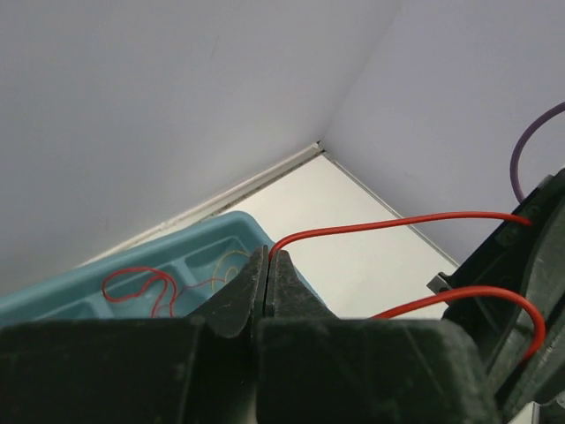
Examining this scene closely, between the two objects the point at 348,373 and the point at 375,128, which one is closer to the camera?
the point at 348,373

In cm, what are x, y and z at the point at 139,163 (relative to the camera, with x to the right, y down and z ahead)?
(-19.6, -7.1, 46.3)

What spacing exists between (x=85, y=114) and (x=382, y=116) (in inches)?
28.14

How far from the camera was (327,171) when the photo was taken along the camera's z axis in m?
0.916

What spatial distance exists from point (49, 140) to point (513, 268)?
39.5 centimetres

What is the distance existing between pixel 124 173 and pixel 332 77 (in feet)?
1.627

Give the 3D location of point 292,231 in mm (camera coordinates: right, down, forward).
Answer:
(16, 31, 729)

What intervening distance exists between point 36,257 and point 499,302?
0.500 m

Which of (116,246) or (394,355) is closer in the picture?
(394,355)

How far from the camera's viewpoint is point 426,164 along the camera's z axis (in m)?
0.868

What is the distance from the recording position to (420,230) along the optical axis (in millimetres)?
951

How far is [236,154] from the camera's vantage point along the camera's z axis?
2.169 feet

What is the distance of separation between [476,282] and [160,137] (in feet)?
1.338

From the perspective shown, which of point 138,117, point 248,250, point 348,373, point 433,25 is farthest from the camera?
point 433,25

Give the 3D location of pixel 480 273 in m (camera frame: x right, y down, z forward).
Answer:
(0.108, 0.031, 0.188)

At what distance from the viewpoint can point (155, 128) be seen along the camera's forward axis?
17.25 inches

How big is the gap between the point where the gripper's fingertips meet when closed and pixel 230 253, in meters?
0.462

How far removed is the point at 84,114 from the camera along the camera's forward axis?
1.127 feet

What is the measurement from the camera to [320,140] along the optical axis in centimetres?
101.2

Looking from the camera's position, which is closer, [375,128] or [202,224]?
[202,224]

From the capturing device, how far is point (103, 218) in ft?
1.595

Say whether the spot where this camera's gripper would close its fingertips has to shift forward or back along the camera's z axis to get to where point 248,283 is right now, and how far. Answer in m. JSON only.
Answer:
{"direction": "back", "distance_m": 0.047}

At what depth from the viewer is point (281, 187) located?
2.639 feet

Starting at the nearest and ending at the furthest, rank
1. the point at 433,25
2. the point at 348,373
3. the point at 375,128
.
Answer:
the point at 348,373
the point at 433,25
the point at 375,128

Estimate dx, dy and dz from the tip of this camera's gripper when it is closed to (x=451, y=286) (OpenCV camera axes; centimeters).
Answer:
(10.4, 2.5, 5.2)

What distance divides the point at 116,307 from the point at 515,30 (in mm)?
847

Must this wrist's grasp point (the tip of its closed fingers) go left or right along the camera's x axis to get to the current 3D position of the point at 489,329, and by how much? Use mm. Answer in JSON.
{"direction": "right", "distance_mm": 94}
